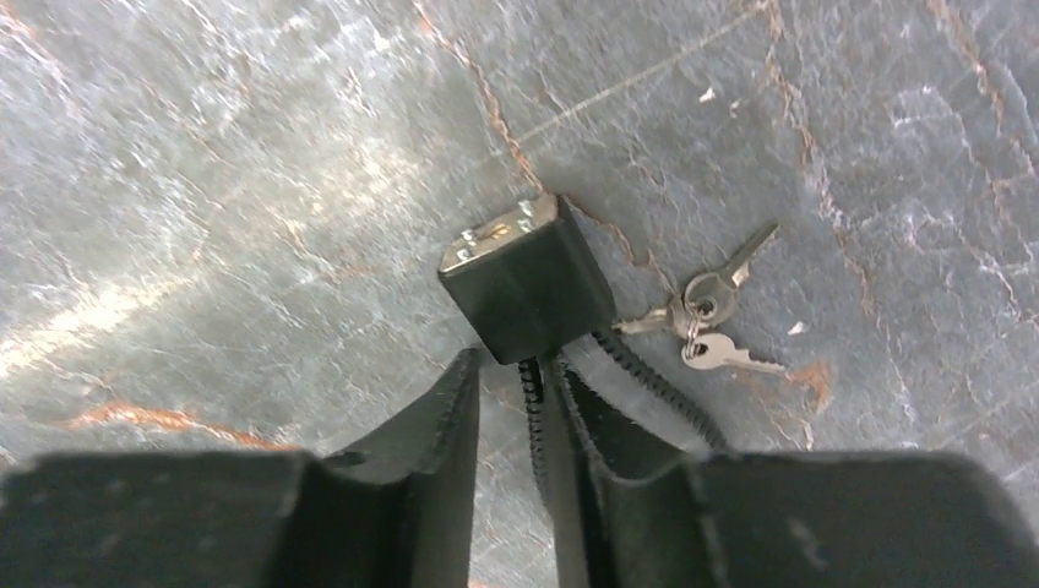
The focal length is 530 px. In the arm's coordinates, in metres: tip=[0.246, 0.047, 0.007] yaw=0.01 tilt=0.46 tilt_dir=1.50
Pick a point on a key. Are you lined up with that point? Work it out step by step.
Key: at (708, 352)
Going straight down, the gripper lands at: (511, 350)
Error right in the picture ≈ 0.057 m
Error up in the picture ≈ 0.000 m
Picture right, in the arm's axes = (cos(yaw), sin(yaw)) = (cos(0.01), sin(0.01)) = (1.000, 0.010)
Picture up, in the arm's axes = (-sin(yaw), cos(yaw)) = (-0.010, 1.000)
Move = error right × picture right + error up × picture up = 0.057 × (1.000, 0.010) + 0.000 × (-0.010, 1.000) = (0.057, 0.001) m
Target = tip + move = (0.246, 0.047) + (0.057, 0.001) = (0.303, 0.048) m
Distance to move = √(0.057² + 0.001²) = 0.057 m
Lined up (within 0.02 m)? 0.057 ≥ 0.02, so no
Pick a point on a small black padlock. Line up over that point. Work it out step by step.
Small black padlock: at (521, 275)
Going straight down, the gripper lands at: (511, 350)
Error right in the picture ≈ 0.002 m
Error up in the picture ≈ 0.033 m
Picture right, in the arm's axes = (cos(yaw), sin(yaw)) = (cos(0.01), sin(0.01)) = (1.000, 0.010)
Picture up, in the arm's axes = (-sin(yaw), cos(yaw)) = (-0.010, 1.000)
Move = error right × picture right + error up × picture up = 0.002 × (1.000, 0.010) + 0.033 × (-0.010, 1.000) = (0.002, 0.033) m
Target = tip + move = (0.246, 0.047) + (0.002, 0.033) = (0.248, 0.080) m
Distance to move = √(0.002² + 0.033²) = 0.033 m
Lined up already (within 0.02 m)? 0.033 ≥ 0.02, so no
